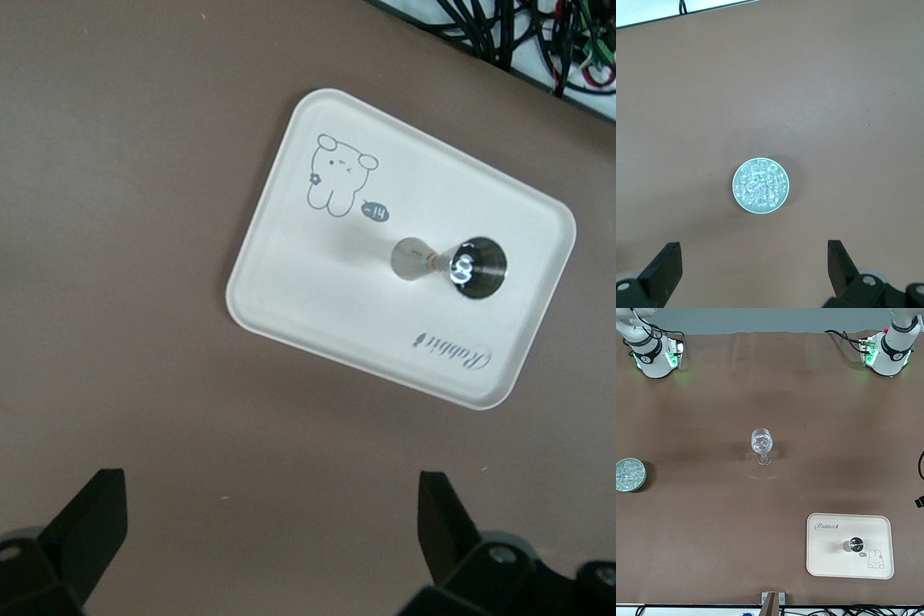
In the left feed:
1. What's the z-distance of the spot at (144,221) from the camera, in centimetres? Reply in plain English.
The spot at (144,221) appears at a camera distance of 41.7 cm.
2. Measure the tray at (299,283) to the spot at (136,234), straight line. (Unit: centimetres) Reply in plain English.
The direct distance between the tray at (299,283) and the spot at (136,234) works out to 14.6 cm.
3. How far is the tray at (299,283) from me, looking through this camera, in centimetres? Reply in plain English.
The estimated depth of the tray at (299,283) from the camera is 45.2 cm.
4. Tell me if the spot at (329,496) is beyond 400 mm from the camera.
yes
